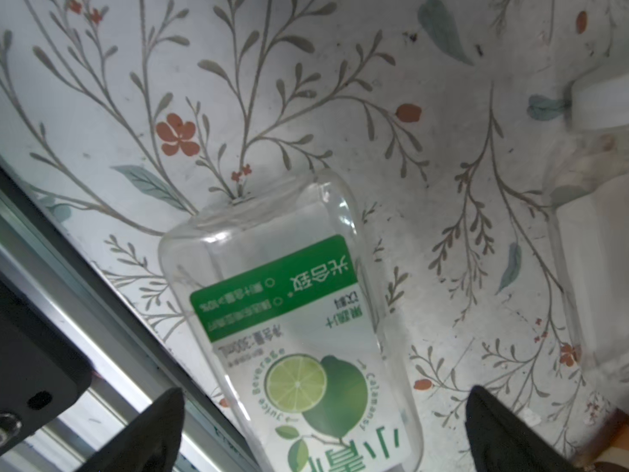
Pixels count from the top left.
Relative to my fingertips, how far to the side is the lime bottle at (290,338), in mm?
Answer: left 10
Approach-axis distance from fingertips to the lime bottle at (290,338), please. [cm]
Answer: 1.1
